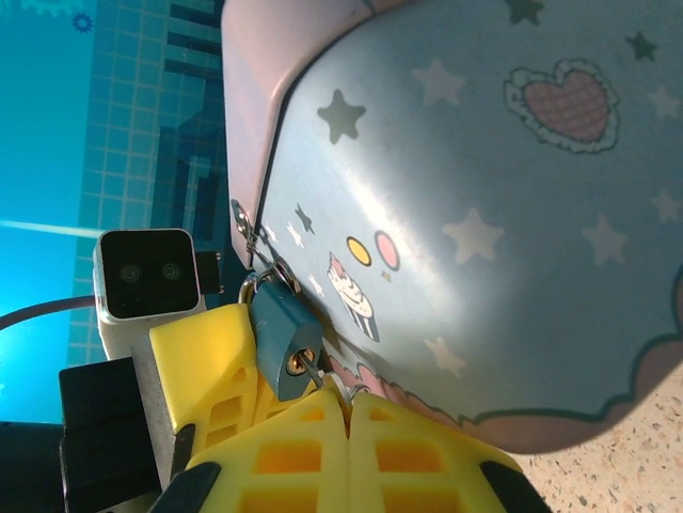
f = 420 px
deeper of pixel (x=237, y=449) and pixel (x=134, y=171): Pixel (x=134, y=171)
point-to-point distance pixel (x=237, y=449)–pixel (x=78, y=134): 30.0 in
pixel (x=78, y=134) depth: 26.3 in
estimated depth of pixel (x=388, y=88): 2.0 in
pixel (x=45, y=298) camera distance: 26.6 in
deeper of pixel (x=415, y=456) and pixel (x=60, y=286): Pixel (x=60, y=286)
